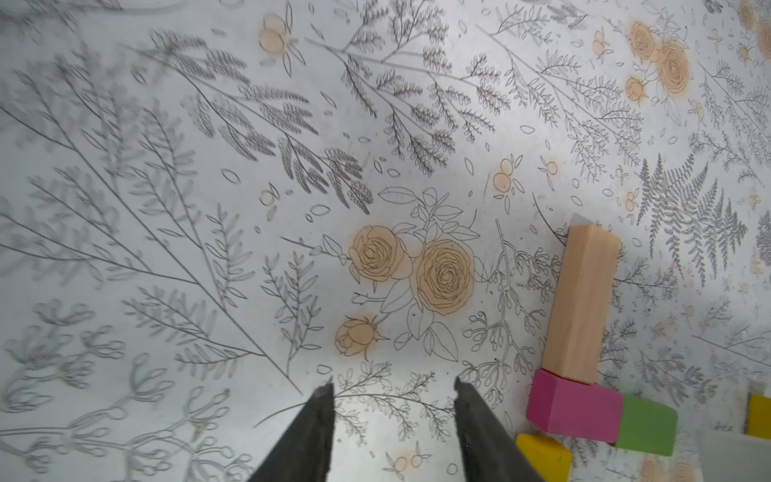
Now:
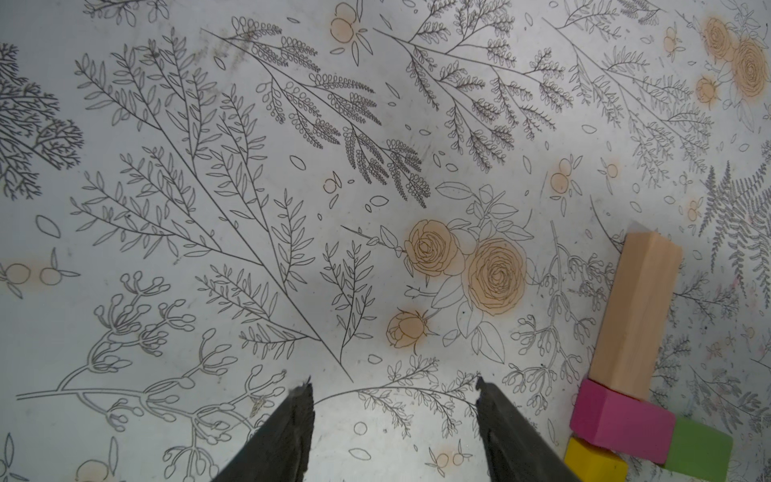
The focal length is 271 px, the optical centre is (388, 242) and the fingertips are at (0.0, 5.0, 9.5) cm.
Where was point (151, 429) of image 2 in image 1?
[79, 467]
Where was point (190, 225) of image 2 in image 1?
[114, 247]
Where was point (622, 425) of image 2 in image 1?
[574, 410]
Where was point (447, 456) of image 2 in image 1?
[406, 459]
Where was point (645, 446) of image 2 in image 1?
[597, 428]
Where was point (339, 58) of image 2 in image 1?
[270, 69]
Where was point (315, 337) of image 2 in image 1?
[258, 353]
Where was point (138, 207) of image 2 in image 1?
[51, 231]
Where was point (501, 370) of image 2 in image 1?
[455, 368]
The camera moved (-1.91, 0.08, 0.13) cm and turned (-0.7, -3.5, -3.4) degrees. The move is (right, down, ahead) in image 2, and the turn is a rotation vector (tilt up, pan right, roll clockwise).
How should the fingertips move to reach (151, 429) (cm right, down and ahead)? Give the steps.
Same point in image 1: (79, 467)
Lens distortion: small
With the camera's turn undone = (79, 467) rotated by (0.7, 3.5, 3.4) degrees = (106, 430)
Disparity in x = 106 - 151 = -45 px
Pixels from centre = 106 - 388 = -282 px
Depth = (focal length * move right - pixels from centre * move ahead) / disparity = (271 * (-1.91) - (-282) * 0.13) / (-45) = (-517.61 - (-36.66)) / (-45) = -480.95 / (-45) = 10.7 cm
Right of the camera ~ -9.4 cm
Down from the camera ~ 7.0 cm
From the fingertips = (right, down, depth) - fingertips = (-9.4, 7.0, 10.7) - (0.0, 5.0, 9.5) = (-9.4, 2.0, 1.2) cm
Between the fingers? no
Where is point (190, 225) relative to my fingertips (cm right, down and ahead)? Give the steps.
Same point in image 1: (114, 247)
Lens distortion: small
With the camera's turn undone = (114, 247) rotated by (0.7, 3.5, 3.4) degrees = (146, 229)
Disparity in x = 146 - 190 = -44 px
Pixels from centre = 146 - 388 = -242 px
Depth = (focal length * move right - pixels from centre * move ahead) / disparity = (271 * (-1.91) - (-242) * 0.13) / (-44) = (-517.61 - (-31.46)) / (-44) = -486.15 / (-44) = 11.0 cm
Right of the camera = (x - centre x) * depth / focal length = (190 - 388) * 11.0 / 271 = -8.0 cm
Down from the camera = (y - centre y) * depth / focal length = (225 - 242) * 11.0 / 271 = -0.7 cm
From the fingertips = (right, down, depth) - fingertips = (-8.0, -0.7, 11.0) - (0.0, 5.0, 9.5) = (-8.0, -5.7, 1.5) cm
Between the fingers? no
